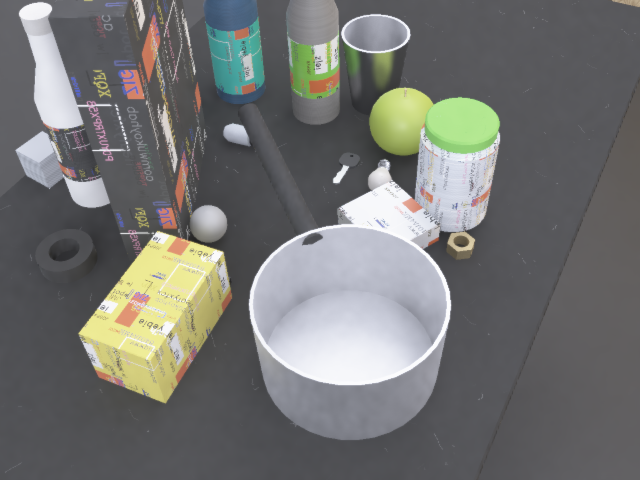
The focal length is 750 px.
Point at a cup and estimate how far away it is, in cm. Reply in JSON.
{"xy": [374, 65], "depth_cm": 88.0}
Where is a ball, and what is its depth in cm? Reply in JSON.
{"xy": [208, 223], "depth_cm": 78.4}
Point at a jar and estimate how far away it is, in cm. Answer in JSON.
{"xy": [457, 162], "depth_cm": 73.0}
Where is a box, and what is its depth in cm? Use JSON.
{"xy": [158, 316], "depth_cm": 65.9}
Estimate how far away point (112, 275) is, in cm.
78.5
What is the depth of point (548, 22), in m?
1.076
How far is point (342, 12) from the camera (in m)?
1.110
